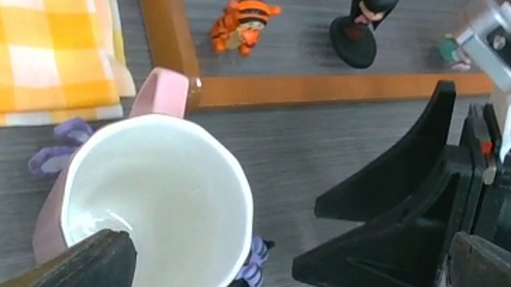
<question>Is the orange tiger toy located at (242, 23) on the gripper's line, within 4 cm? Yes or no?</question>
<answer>no</answer>
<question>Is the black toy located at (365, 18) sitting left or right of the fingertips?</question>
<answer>right</answer>
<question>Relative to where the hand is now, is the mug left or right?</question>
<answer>left</answer>
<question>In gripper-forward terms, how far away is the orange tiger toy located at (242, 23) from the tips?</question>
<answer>approx. 20.8 cm</answer>
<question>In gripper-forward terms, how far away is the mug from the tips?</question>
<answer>approx. 9.5 cm</answer>
